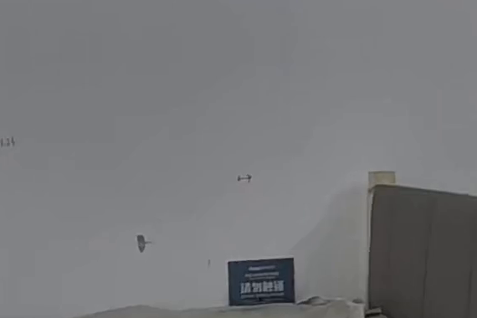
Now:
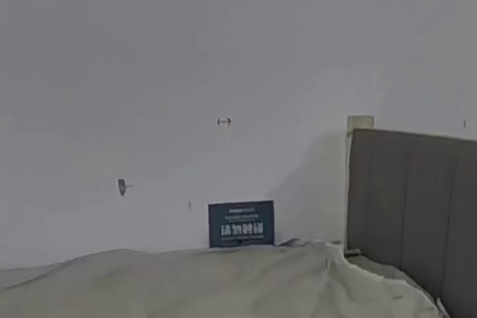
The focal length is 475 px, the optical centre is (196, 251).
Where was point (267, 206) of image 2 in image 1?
[287, 263]
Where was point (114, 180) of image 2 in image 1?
[132, 236]
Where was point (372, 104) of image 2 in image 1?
[392, 160]
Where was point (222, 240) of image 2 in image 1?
[241, 298]
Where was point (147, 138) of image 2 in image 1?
[167, 194]
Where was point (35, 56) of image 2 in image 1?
[56, 109]
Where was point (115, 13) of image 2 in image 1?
[136, 68]
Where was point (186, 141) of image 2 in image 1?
[206, 197]
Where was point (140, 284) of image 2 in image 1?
out of view
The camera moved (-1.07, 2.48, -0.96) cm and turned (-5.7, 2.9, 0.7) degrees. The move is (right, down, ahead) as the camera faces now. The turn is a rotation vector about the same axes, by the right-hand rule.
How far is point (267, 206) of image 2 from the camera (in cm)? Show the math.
In image 1: (287, 263)
Lens distortion: small
Without the rotation = (287, 263) rotated by (5.7, -2.9, -0.7) degrees = (262, 215)
Shift in y = 215 − 206 = 9 px, too small to triangulate
Depth ≈ 126.7 cm
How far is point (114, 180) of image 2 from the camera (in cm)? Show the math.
In image 1: (132, 236)
Lens distortion: small
Without the rotation = (132, 236) rotated by (5.7, -2.9, -0.7) degrees = (106, 189)
Shift in y = 189 − 180 = 9 px, too small to triangulate
Depth ≈ 120.6 cm
